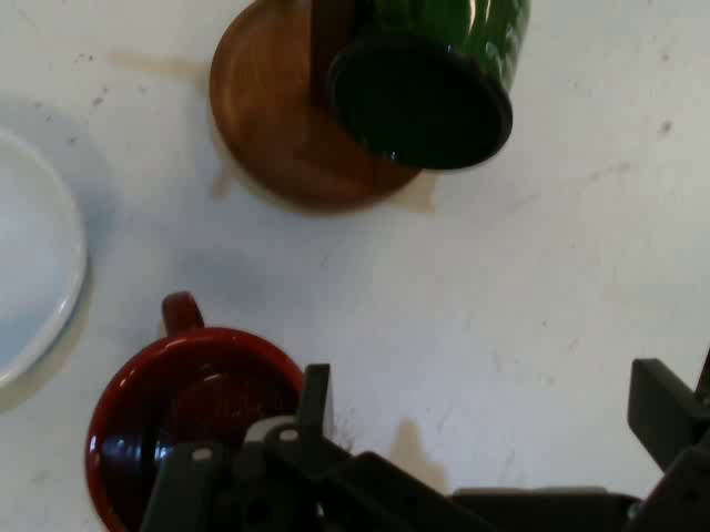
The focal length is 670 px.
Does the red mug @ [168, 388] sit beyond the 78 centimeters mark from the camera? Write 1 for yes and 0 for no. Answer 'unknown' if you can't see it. 0
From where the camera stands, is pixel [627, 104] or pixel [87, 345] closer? pixel [87, 345]
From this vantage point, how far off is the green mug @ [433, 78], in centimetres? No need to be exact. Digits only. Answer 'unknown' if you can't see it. 33
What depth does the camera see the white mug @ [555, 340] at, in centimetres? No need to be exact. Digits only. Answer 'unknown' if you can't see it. unknown
